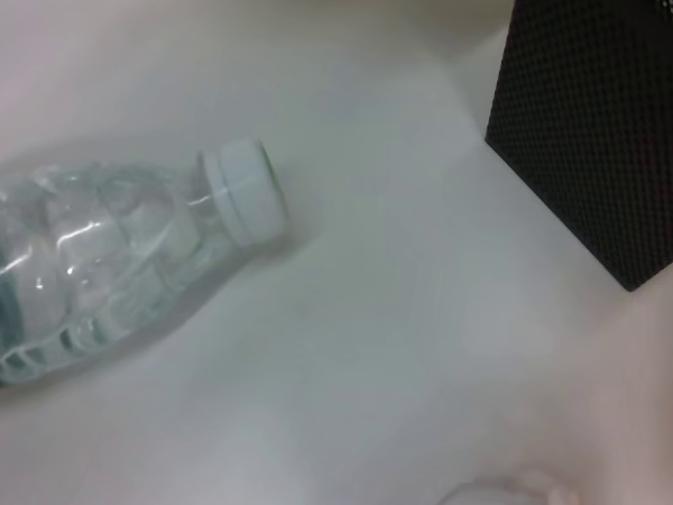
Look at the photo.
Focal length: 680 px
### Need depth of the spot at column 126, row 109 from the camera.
About 26.3 cm.

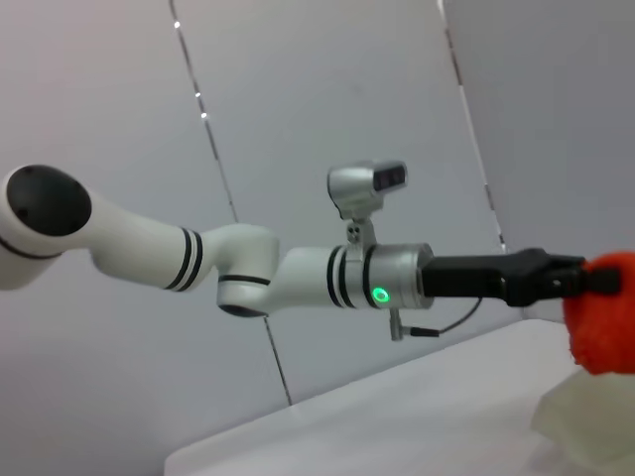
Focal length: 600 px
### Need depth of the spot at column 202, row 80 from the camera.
About 84.6 cm.

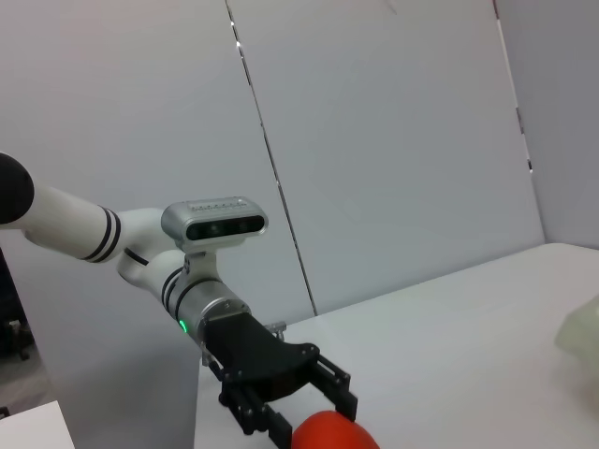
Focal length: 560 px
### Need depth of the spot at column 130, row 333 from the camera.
About 83.7 cm.

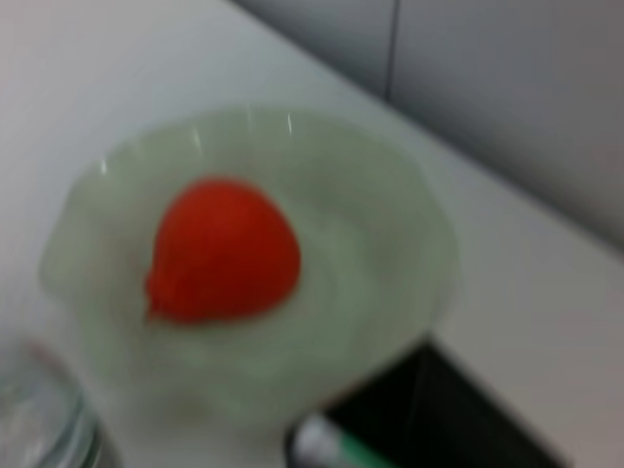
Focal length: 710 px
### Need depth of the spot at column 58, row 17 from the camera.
About 64.0 cm.

